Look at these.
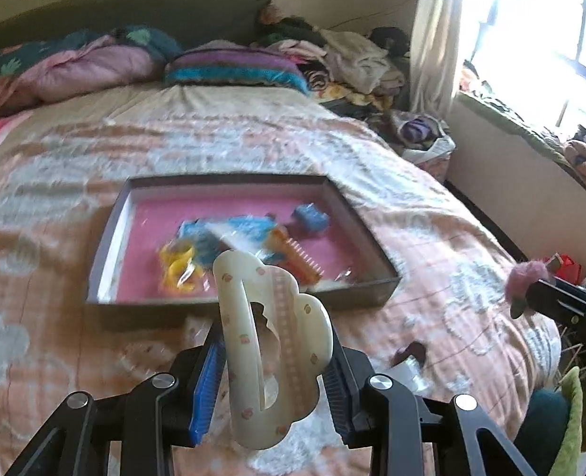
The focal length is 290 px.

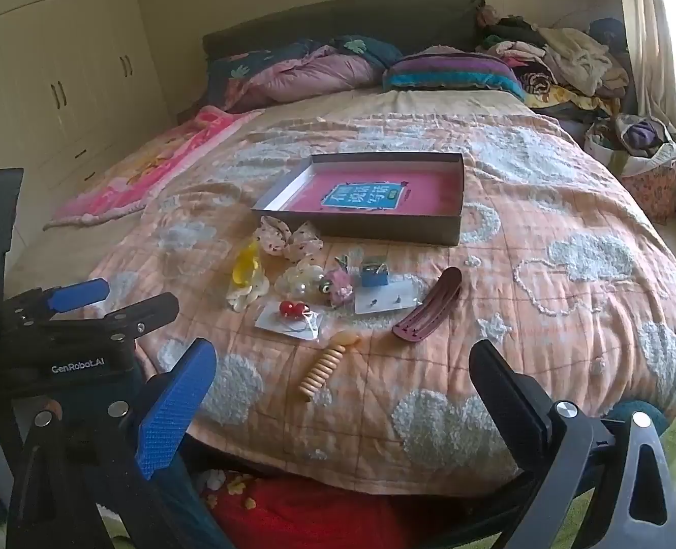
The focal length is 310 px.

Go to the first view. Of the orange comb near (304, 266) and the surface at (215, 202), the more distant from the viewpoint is the surface at (215, 202).
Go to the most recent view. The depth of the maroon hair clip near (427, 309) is 30.8 centimeters.
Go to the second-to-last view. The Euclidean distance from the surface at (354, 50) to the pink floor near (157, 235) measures 178.7 centimeters.
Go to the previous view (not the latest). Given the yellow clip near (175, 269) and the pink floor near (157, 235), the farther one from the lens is the pink floor.
